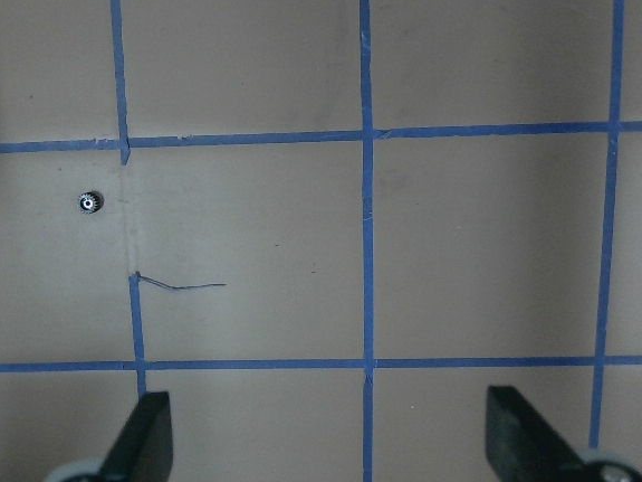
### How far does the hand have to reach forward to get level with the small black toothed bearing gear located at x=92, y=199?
14.9 inches.

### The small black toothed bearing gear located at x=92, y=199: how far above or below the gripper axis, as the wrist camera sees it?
Looks like 1.2 inches up.

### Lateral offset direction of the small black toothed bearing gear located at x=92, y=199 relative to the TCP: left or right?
Left.

